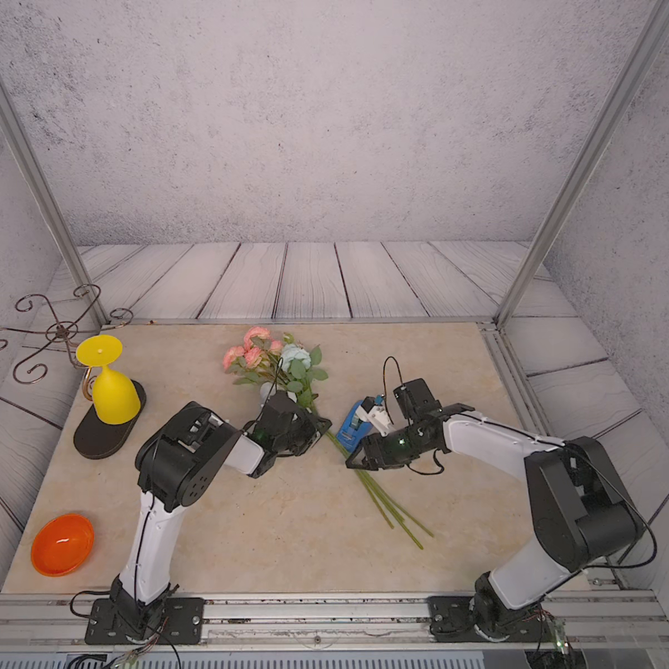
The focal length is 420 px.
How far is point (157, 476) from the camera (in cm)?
55.7
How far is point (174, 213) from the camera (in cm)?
102.0
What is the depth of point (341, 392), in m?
1.07
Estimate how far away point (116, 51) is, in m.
0.77
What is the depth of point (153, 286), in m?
1.18
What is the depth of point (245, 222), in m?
1.04
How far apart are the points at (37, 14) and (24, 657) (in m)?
1.10
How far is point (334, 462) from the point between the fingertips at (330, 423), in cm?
9.2
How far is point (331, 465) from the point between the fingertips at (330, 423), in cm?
9.8
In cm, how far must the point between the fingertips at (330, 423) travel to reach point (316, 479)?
13.4
